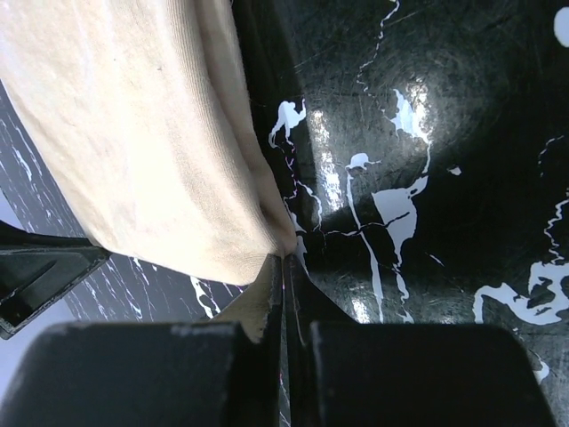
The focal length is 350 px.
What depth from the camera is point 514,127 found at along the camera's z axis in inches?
3.10

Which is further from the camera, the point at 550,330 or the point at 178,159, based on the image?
the point at 178,159

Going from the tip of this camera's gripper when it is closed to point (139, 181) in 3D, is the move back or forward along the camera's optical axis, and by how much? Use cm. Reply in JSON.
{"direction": "forward", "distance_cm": 2.4}

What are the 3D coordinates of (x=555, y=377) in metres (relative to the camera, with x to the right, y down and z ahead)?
(0.076, 0.045, 0.098)

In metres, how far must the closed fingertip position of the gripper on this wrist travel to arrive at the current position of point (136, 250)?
0.130

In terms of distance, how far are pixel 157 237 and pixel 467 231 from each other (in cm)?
15.6

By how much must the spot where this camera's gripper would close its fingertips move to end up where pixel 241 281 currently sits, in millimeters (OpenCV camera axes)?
(-20, 11, 14)

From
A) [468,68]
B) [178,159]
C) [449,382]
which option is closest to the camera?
[449,382]

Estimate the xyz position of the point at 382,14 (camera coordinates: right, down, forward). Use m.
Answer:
(0.024, -0.051, 0.086)

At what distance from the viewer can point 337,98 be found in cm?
10.4

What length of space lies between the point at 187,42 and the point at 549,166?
0.106 meters

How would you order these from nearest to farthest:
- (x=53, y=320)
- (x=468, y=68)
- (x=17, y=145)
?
(x=468, y=68)
(x=17, y=145)
(x=53, y=320)

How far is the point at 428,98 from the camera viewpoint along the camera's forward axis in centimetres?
8.8

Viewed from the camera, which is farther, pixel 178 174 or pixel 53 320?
pixel 53 320

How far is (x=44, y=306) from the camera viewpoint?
10.49 inches

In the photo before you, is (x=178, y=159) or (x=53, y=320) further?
(x=53, y=320)

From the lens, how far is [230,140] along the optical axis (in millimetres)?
122

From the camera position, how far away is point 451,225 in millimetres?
98

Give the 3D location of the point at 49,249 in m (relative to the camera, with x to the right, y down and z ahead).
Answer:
(-0.184, 0.025, 0.265)

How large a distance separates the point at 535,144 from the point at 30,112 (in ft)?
0.960

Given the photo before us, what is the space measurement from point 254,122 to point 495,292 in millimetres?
97

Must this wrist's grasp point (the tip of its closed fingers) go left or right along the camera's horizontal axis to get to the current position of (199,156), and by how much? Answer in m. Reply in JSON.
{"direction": "left", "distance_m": 0.031}

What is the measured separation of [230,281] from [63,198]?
0.895 feet

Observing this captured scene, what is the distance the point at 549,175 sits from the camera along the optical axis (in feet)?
0.257

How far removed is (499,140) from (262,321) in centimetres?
7.0

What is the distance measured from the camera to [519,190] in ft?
0.274

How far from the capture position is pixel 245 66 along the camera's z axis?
0.122 meters
